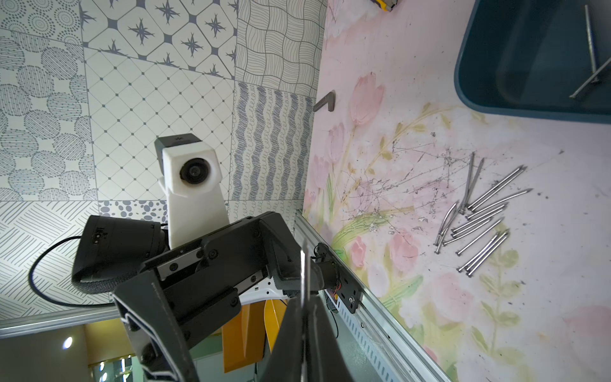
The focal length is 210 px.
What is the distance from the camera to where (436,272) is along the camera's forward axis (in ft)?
1.094

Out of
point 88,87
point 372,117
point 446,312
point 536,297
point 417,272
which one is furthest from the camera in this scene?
point 88,87

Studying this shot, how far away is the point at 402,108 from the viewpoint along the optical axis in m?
0.394

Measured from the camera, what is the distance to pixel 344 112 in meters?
0.556

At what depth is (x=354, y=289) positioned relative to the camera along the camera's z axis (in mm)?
502

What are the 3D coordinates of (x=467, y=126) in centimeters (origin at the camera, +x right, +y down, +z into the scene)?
(22.8, -7.8, 29.5)

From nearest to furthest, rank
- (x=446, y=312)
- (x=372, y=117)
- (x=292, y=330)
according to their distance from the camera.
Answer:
(x=292, y=330) < (x=446, y=312) < (x=372, y=117)

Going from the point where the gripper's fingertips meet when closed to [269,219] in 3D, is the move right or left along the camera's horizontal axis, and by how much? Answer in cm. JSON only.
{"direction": "left", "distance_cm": 3.2}

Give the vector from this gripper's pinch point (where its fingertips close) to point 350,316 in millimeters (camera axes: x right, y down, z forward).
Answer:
(117, 243, 425)

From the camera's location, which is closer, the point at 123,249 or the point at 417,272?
the point at 123,249

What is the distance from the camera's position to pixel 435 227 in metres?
0.335

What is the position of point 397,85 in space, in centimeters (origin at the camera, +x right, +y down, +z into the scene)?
(17.9, -17.8, 40.3)

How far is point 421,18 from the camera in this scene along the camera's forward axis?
360mm

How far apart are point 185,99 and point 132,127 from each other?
15.2 centimetres

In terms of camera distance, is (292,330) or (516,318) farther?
(516,318)

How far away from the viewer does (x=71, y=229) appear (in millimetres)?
578

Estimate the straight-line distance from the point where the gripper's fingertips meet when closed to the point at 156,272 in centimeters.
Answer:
13.0

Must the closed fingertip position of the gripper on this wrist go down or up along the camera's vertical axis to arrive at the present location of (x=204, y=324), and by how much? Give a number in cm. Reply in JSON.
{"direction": "down", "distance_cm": 5.2}

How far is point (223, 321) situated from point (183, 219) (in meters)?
0.087

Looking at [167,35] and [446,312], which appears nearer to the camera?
[446,312]

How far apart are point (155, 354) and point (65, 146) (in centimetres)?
65.5

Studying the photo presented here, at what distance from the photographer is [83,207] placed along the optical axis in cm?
57.5

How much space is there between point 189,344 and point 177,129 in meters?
0.589

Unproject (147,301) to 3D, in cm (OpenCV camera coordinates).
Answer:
(-9.1, 6.3, 12.5)

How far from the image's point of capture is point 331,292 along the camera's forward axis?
1.955 ft

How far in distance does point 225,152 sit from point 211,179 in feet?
1.798

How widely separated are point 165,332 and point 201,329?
0.222ft
